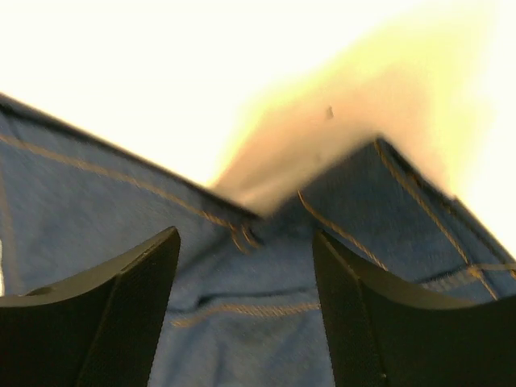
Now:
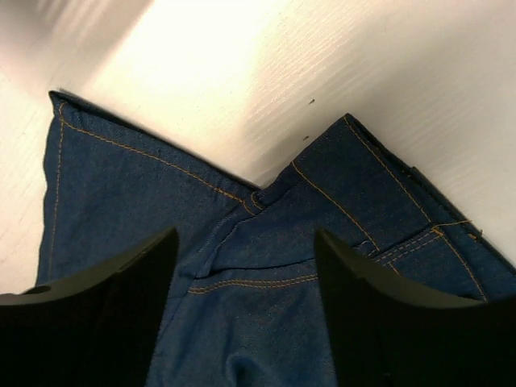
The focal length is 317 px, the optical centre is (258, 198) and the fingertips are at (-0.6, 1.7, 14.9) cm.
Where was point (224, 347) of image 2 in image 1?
[215, 373]
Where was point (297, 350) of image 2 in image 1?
[297, 378]
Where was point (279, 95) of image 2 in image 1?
[285, 106]
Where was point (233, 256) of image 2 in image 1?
[223, 285]
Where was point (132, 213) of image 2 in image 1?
[101, 231]
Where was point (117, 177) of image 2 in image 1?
[74, 196]
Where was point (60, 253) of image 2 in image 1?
[22, 268]
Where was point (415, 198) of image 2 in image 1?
[452, 235]
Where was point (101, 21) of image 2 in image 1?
out of view
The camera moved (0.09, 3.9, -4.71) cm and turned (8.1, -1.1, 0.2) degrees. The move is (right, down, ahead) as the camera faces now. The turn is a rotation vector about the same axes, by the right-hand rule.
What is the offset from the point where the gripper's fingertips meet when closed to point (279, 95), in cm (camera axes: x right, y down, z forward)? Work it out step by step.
In image 1: (285, 106)
Lens distortion: small
Without the rotation = (285, 106) rotated by (-8.1, 1.1, -0.2) degrees = (290, 153)
Shift in y = 153 - 95 = 58 px
Pixels from centre = 153 - 198 = -45 px
Depth = (focal length * move down - pixels from centre * move ahead) / shift = (317 * 3.9 - (-45) * (-4.71)) / 58 = (1236.3 - 211.95) / 58 = 1024.35 / 58 = 17.7 cm
Right of the camera = (x - centre x) * depth / focal length = (279 - 258) * 17.7 / 317 = 1.2 cm
Down from the camera = (y - centre y) * depth / focal length = (95 - 198) * 17.7 / 317 = -5.8 cm
From the fingertips = (right, down, depth) - fingertips = (1.2, -5.8, 17.7) - (-0.6, 1.7, 14.9) = (1.8, -7.5, 2.8) cm
Would the fingertips close on that exact spot? no
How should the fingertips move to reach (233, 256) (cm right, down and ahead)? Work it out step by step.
In image 1: (223, 285)
Lens distortion: small
Without the rotation = (223, 285) rotated by (-8.1, 1.1, -0.2) degrees = (228, 335)
Shift in y = 335 - 256 = 79 px
Pixels from centre = 335 - 198 = 137 px
Depth = (focal length * move down - pixels from centre * move ahead) / shift = (317 * 3.9 - 137 * (-4.71)) / 79 = (1236.3 - (-645.27)) / 79 = 1881.57 / 79 = 23.8 cm
Right of the camera = (x - centre x) * depth / focal length = (233 - 258) * 23.8 / 317 = -1.9 cm
Down from the camera = (y - centre y) * depth / focal length = (256 - 198) * 23.8 / 317 = 4.4 cm
From the fingertips = (right, down, depth) - fingertips = (-1.9, 4.4, 23.8) - (-0.6, 1.7, 14.9) = (-1.3, 2.7, 8.9) cm
Would the fingertips close on that exact spot? no
